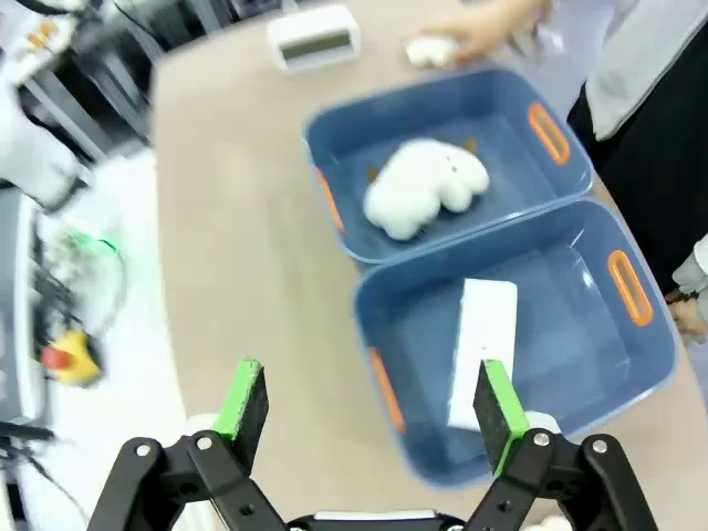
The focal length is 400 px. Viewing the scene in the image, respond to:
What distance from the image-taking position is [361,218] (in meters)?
0.474

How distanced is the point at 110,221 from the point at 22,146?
0.808ft

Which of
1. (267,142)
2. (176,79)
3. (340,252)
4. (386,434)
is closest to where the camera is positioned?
(386,434)

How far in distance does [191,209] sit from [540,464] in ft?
1.738

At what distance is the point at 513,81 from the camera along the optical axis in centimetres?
42.4

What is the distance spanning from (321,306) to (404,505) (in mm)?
231

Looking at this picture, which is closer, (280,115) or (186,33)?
(280,115)

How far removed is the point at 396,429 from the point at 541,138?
1.197 feet

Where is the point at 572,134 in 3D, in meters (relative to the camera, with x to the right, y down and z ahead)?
(0.238, -0.153, 0.379)

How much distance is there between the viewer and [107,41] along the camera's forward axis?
4.836 ft

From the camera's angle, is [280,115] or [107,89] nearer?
[280,115]

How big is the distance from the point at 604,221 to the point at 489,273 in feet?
0.454

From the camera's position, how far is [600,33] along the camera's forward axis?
163.2 centimetres

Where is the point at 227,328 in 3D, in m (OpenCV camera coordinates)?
(-0.149, 0.063, 0.451)

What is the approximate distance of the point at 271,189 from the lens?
512mm

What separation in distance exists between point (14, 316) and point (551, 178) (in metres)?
0.968

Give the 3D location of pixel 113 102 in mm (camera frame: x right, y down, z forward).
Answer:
(-1173, -831, 1583)

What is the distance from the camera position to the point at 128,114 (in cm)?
167.2

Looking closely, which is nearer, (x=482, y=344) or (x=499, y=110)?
(x=482, y=344)

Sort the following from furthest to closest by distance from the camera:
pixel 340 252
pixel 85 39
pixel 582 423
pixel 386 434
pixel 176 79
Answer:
pixel 85 39
pixel 176 79
pixel 340 252
pixel 386 434
pixel 582 423

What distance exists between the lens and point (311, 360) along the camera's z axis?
0.425m

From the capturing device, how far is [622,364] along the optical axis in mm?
366

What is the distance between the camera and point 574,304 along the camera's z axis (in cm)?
39.9
